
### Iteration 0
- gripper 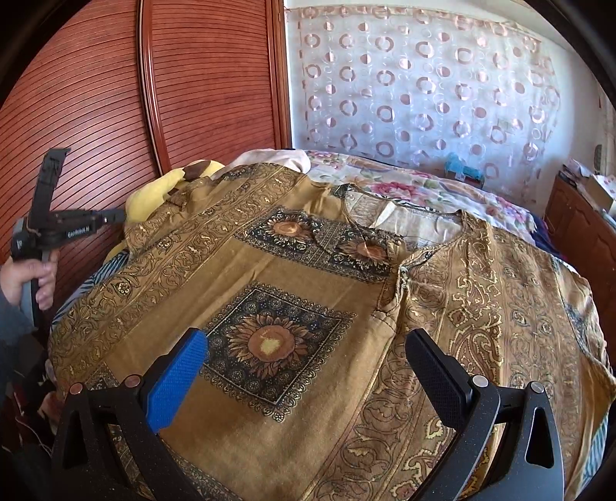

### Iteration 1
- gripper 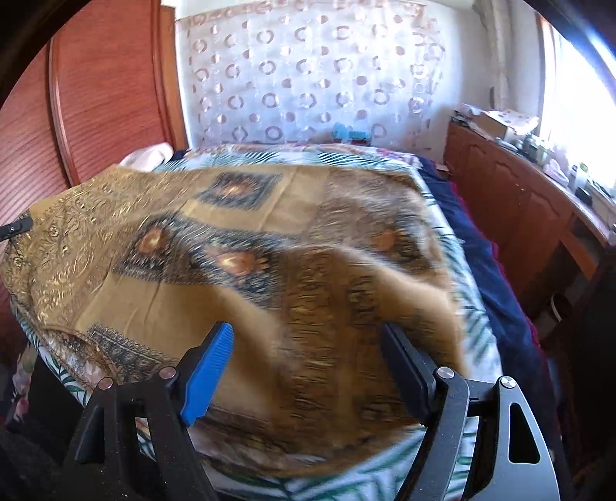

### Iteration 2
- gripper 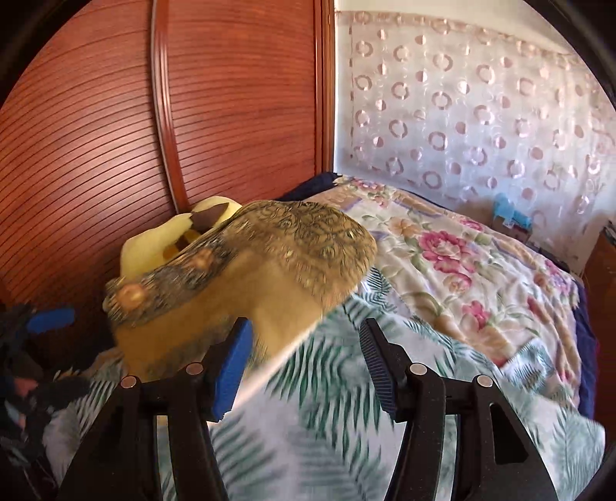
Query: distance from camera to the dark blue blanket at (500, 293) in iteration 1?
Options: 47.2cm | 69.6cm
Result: 47.2cm
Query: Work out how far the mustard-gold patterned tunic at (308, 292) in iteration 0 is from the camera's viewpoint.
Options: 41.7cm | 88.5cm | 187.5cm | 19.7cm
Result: 19.7cm
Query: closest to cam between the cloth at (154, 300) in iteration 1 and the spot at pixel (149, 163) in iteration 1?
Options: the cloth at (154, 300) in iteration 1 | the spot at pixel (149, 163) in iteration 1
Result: the cloth at (154, 300) in iteration 1
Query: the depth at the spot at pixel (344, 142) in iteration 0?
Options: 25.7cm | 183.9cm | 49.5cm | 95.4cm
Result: 183.9cm
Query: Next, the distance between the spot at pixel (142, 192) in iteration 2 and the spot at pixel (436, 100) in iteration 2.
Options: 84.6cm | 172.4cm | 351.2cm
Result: 172.4cm
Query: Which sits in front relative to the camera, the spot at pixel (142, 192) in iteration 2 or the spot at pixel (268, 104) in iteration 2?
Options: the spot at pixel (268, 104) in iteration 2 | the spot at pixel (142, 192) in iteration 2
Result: the spot at pixel (142, 192) in iteration 2
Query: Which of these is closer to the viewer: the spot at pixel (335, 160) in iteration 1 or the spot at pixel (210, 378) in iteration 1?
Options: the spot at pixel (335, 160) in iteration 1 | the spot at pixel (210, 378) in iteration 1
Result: the spot at pixel (210, 378) in iteration 1
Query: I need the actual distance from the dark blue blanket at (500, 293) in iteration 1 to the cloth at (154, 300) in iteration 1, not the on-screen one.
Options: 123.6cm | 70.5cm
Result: 70.5cm
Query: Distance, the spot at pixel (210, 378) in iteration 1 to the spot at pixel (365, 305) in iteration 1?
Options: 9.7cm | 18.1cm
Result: 9.7cm
